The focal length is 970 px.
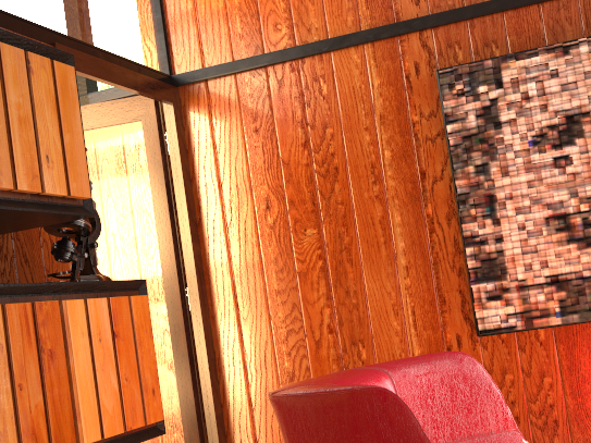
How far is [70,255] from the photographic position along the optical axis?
2334 millimetres

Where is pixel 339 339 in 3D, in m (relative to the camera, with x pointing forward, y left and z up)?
(3.25, -0.15, -0.40)

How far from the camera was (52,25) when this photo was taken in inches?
113

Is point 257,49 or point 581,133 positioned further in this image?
point 257,49

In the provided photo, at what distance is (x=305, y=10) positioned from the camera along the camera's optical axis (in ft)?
11.0

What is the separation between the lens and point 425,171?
3.17m

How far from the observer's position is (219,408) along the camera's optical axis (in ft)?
11.0

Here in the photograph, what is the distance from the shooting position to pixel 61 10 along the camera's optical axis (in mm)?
2919

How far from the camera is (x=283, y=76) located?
11.0 ft

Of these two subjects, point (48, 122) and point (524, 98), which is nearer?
point (48, 122)

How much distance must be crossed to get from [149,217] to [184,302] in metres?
0.32

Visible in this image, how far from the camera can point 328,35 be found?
3.31 meters

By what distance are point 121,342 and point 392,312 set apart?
1.17 meters

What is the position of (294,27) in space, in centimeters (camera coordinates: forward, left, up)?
(335, 0, 67)

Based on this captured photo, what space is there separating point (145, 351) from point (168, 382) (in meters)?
1.07

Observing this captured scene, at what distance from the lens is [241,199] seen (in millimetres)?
3396

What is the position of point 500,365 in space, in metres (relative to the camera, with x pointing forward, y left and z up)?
(3.05, -0.66, -0.46)

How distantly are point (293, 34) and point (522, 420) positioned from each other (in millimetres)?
1509

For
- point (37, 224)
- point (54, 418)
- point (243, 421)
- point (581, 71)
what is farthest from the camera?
point (243, 421)

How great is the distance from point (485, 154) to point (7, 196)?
1.59 meters

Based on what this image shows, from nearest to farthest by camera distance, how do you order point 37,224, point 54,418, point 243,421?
point 54,418 → point 37,224 → point 243,421

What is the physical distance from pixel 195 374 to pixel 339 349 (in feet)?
1.73

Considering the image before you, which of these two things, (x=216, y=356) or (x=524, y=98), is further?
(x=216, y=356)
